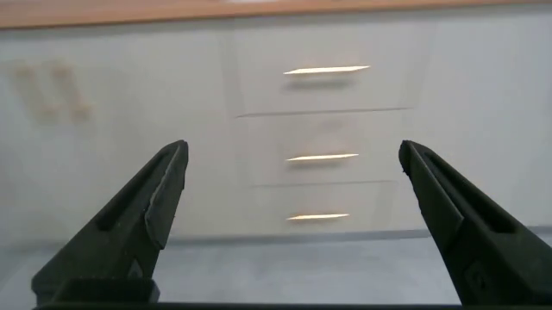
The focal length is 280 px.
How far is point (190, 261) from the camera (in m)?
0.96
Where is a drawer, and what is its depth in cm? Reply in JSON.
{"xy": [282, 44], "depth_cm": 55.2}
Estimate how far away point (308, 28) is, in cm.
53.4
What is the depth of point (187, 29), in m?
0.54
